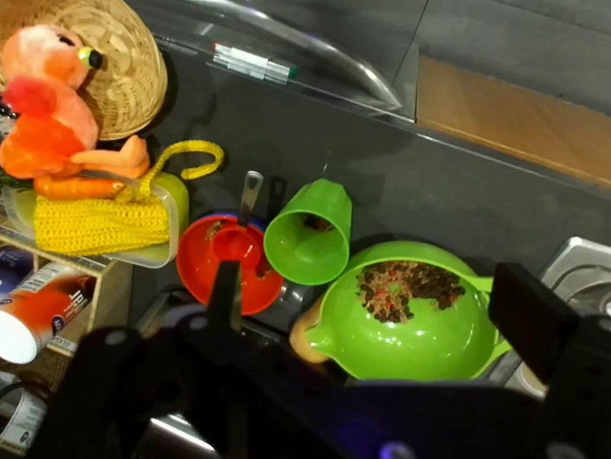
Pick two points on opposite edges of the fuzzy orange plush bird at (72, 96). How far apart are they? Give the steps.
Actual span ≈ 19.0 cm
Opposite edges: (72, 33), (72, 199)
Apparent span = 199 - 33 = 166 px
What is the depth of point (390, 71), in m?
1.27
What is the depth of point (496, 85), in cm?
105.8
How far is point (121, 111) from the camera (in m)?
0.54
